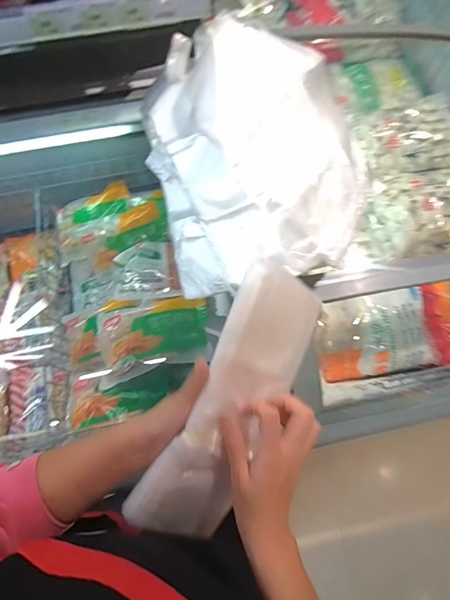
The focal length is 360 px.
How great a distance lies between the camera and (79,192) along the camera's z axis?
1.038 meters

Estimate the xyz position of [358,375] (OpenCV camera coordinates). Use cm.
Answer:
(32.6, 18.4, 88.4)

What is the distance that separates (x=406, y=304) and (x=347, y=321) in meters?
0.156

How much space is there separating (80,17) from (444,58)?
3.770 feet

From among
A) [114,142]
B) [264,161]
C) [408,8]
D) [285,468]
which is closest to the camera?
[285,468]

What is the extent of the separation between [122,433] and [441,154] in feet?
3.876

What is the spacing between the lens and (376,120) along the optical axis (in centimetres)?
108.9

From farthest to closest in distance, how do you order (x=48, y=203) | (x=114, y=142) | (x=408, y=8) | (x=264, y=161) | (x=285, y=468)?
(x=408, y=8)
(x=48, y=203)
(x=114, y=142)
(x=264, y=161)
(x=285, y=468)

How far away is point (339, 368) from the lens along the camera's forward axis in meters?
0.878

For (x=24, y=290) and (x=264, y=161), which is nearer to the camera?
(x=264, y=161)

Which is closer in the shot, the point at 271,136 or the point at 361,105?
the point at 271,136

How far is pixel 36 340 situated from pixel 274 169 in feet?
2.677

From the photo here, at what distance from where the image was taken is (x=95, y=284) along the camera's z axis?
109.0 centimetres

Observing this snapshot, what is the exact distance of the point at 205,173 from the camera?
1.808ft

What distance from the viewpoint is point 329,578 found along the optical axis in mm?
1556

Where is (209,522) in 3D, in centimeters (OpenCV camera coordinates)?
(-1.8, 24.9, 40.5)

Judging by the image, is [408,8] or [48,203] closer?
[48,203]

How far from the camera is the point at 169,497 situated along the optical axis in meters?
0.359

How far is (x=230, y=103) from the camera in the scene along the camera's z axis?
535mm

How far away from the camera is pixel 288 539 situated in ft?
1.156

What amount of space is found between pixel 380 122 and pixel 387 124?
0.021 metres

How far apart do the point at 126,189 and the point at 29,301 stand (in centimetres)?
44.6

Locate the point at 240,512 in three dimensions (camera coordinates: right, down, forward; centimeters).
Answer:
(1.5, 20.6, 35.2)
